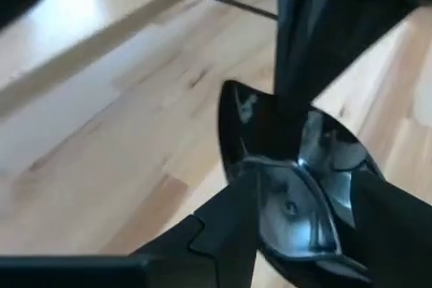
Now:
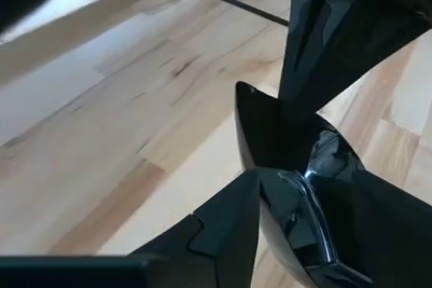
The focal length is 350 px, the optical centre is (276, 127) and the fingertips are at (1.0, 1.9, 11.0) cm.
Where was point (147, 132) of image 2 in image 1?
[167, 146]
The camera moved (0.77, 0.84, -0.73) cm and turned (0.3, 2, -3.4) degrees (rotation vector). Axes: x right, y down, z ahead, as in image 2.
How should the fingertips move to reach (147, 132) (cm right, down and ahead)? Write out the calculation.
In image 1: (167, 146)
Lens distortion: small
With the camera's turn undone = (167, 146) rotated by (-0.3, -2, 3.4) degrees = (152, 141)
Parallax in y = 141 - 132 = 9 px, too small to triangulate
Depth by eye ~ 31.5 cm
Right of the camera = (x - centre x) * depth / focal length = (147 - 276) * 31.5 / 350 = -11.6 cm
Down from the camera = (y - centre y) * depth / focal length = (132 - 127) * 31.5 / 350 = 0.5 cm
Offset = (right, down, depth) - fingertips = (-11.6, 0.5, 31.5) - (1.0, 1.9, 11.0) = (-12.6, -1.4, 20.5) cm
Would closing now pinch that exact spot? no
